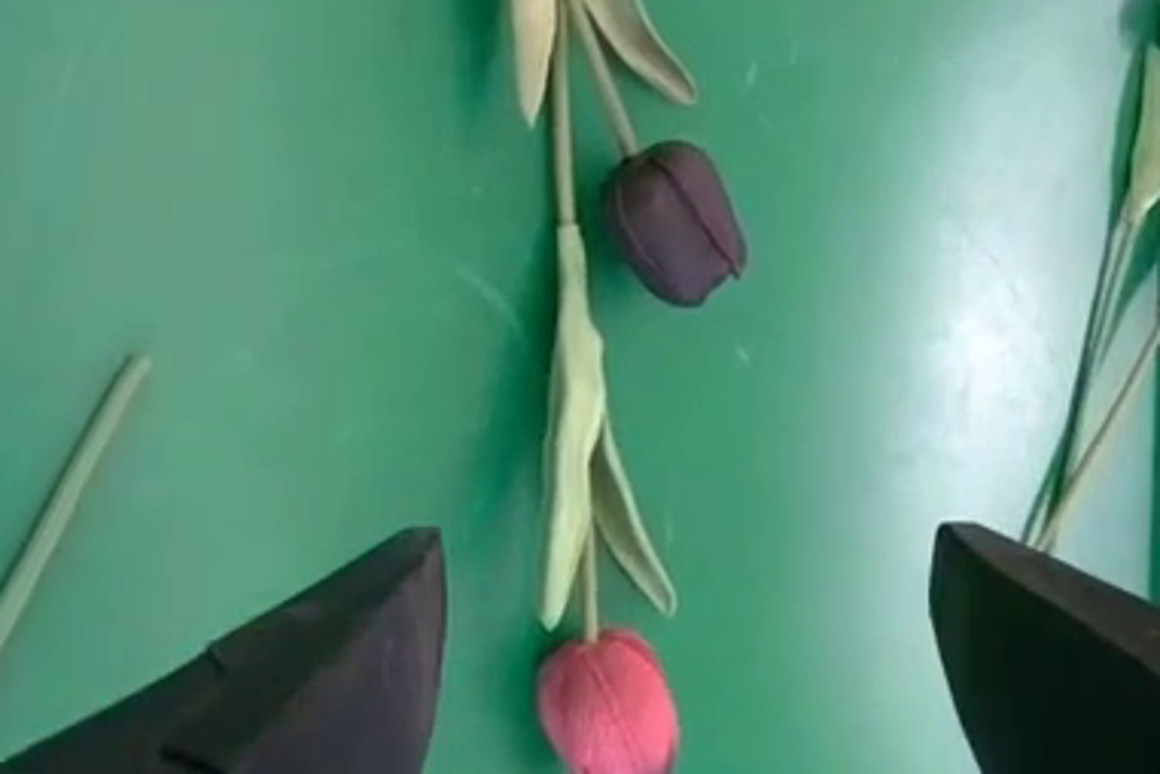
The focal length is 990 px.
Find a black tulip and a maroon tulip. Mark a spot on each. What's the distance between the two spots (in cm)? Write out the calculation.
Black tulip: pixel (674, 223), depth ~ 27.6 cm
Maroon tulip: pixel (607, 714), depth ~ 26.9 cm
Offset in the image plane ~ 13.6 cm
Depth offset = 27.6 - 26.9 = 0.7 cm
Total distance = sqrt(offset in the image plane**2 + depth offset**2) = sqrt(13.6**2 + 0.7**2) = 13.6 cm
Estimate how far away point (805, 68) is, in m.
0.355
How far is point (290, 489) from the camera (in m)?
0.240
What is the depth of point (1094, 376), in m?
0.496
